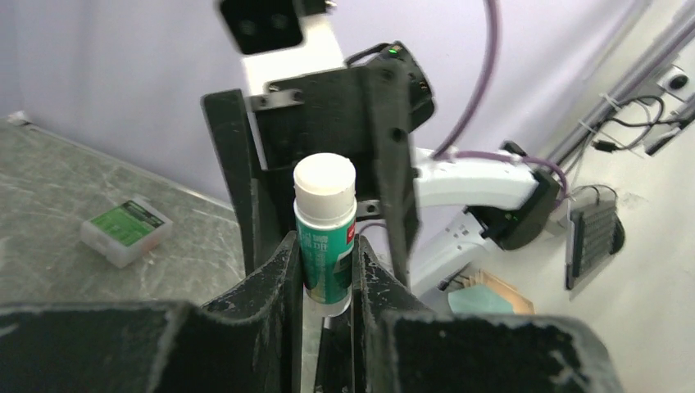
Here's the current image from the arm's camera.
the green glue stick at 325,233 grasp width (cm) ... 1.7
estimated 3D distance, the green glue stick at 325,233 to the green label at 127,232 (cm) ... 58.3
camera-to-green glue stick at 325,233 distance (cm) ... 10.4
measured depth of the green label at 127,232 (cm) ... 56.9
